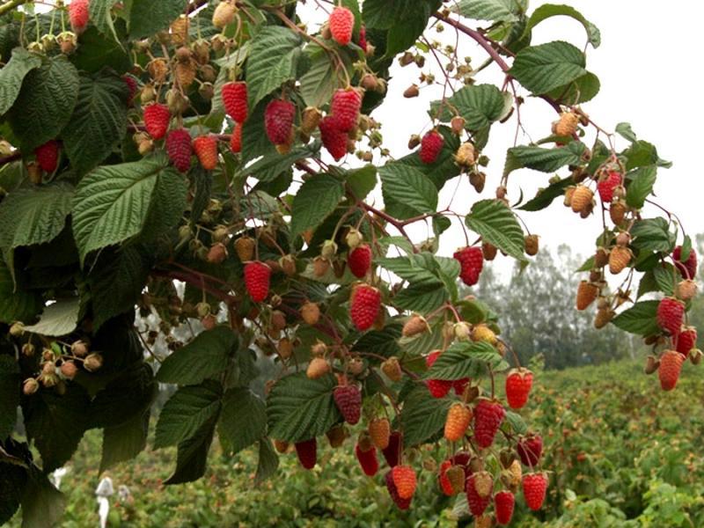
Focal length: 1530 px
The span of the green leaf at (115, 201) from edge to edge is 4.9cm.
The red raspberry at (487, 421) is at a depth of 96.8cm.
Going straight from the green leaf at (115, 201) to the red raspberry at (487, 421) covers 27.9cm.
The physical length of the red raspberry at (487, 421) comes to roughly 3.0cm.
